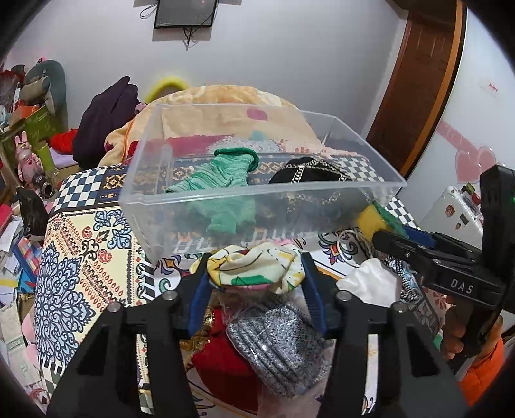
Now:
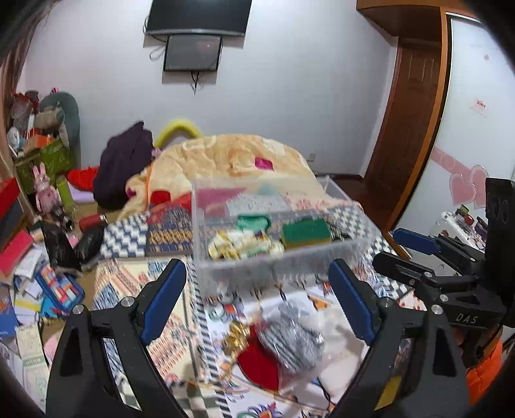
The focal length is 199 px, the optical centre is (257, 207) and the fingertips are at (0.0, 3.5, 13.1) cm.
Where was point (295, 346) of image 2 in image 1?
[287, 350]
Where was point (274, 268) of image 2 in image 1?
[259, 216]
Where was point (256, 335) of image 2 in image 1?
[223, 327]
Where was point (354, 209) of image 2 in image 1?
[362, 161]
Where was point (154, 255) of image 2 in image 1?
[104, 203]
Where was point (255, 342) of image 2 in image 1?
[221, 338]
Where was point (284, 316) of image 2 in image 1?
[273, 299]
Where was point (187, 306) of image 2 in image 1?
[132, 274]
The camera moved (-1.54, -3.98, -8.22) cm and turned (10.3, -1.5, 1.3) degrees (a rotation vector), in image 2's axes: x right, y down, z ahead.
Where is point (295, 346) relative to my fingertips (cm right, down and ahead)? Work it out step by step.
Same point in image 1: (287, 350)
Lens distortion: too large to triangulate
Depth: about 15.6 cm
Right of the camera: about 3.6 cm
Down from the camera: about 13.6 cm
Offset = (right, down, depth) - fingertips = (3.6, 13.6, 15.6) - (0.0, 3.5, 13.1) = (3.6, 10.1, 2.5) cm
Between the fingers? no
